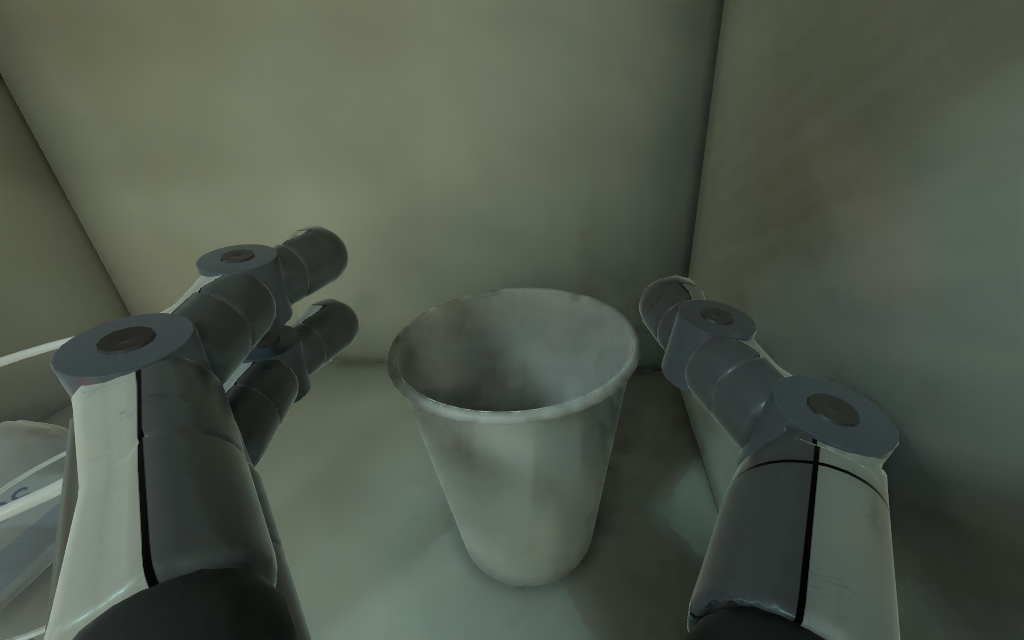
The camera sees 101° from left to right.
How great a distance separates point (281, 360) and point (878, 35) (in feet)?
0.469

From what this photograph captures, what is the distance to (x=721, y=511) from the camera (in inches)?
2.69

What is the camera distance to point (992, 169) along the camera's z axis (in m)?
0.058

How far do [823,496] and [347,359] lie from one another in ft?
0.918

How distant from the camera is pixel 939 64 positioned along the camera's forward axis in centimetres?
6.6

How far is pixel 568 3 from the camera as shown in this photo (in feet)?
0.595

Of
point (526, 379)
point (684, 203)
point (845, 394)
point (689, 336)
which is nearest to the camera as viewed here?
point (845, 394)

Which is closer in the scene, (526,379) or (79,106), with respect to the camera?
(526,379)

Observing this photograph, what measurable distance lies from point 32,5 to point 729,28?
1.096ft

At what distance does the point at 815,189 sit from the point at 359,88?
0.201m

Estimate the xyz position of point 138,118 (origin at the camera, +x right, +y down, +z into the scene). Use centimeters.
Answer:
(-20.6, -11.1, 23.5)

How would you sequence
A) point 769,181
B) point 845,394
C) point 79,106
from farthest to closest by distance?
point 79,106 → point 769,181 → point 845,394

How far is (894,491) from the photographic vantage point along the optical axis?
7.5 cm

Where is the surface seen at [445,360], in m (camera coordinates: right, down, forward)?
(-0.025, 0.015, 0.160)

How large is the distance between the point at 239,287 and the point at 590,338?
0.359ft

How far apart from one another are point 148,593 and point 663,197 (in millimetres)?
222

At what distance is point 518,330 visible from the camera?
6.69 inches

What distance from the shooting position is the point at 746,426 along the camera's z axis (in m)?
0.086

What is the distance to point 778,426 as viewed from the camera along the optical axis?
7.8 centimetres

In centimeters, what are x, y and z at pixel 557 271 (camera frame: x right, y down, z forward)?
(2.5, -2.7, 23.9)

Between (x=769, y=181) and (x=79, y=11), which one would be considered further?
(x=79, y=11)

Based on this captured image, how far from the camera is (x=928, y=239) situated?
0.068 m

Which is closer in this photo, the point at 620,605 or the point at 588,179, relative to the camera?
the point at 620,605
